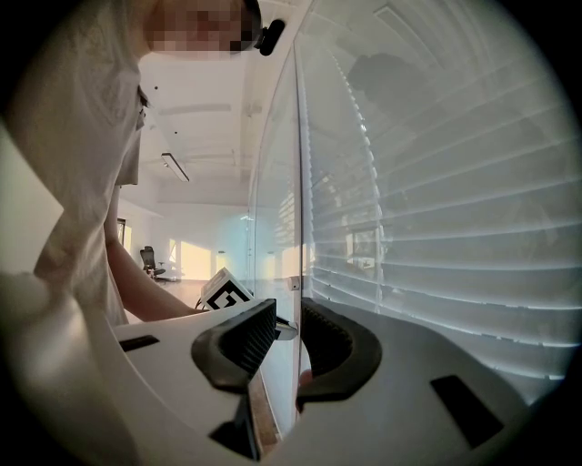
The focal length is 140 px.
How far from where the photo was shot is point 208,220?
4006 mm

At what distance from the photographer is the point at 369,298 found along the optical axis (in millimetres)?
142

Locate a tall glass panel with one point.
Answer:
(273, 182)

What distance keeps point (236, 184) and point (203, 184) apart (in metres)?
1.128

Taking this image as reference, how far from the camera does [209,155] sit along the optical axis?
295.9 cm

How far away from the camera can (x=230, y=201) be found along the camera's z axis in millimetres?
4255

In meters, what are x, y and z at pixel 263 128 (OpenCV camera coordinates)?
(-0.277, -1.100, 1.259)

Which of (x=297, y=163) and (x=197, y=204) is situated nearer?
(x=297, y=163)

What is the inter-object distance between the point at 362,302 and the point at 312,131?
341 mm

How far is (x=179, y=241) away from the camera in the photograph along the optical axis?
12.105ft

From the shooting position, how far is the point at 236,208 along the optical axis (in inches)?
170.00

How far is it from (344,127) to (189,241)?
487.7 centimetres

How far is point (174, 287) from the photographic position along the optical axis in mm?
3432

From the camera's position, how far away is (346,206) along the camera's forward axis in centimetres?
17.8

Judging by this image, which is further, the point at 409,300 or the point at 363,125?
the point at 363,125

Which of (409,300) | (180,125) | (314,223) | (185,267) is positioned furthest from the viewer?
(185,267)

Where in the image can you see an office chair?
[148, 259]

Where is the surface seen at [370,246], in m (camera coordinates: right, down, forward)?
(0.092, 0.017, 0.142)

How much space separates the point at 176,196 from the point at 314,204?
203.75 inches

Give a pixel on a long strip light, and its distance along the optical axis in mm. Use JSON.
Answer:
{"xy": [175, 167], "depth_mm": 2274}
